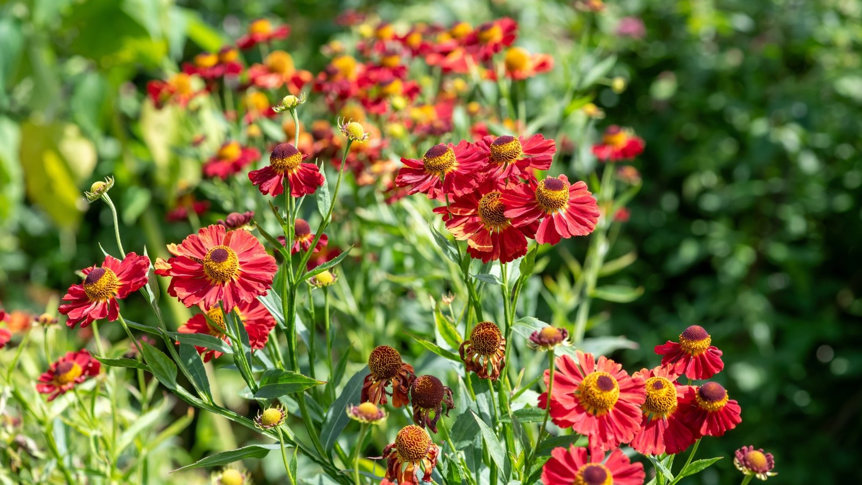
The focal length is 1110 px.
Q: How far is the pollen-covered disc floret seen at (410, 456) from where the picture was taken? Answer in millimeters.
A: Approximately 466 millimeters
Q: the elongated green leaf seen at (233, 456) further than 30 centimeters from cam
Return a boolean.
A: True
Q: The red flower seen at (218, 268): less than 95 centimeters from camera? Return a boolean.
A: True
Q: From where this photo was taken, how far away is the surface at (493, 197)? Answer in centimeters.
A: Approximately 50.1 centimeters
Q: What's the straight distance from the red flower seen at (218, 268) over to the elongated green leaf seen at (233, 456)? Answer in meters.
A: Approximately 0.085 meters
